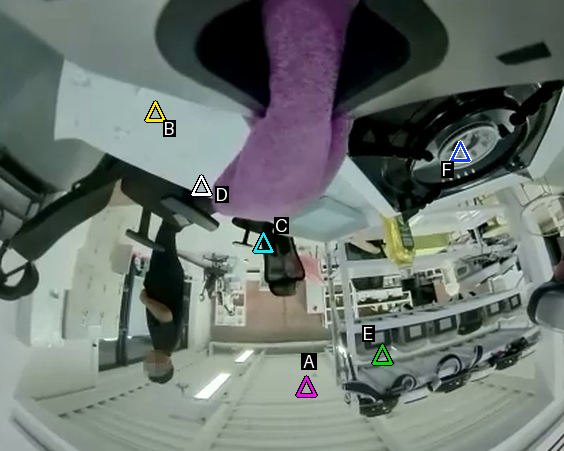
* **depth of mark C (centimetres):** 224
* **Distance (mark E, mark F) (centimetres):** 157
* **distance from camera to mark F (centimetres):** 16
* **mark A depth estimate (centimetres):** 323
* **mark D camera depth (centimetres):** 35
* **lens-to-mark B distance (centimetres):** 20
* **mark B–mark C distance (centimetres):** 206
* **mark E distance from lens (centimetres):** 124
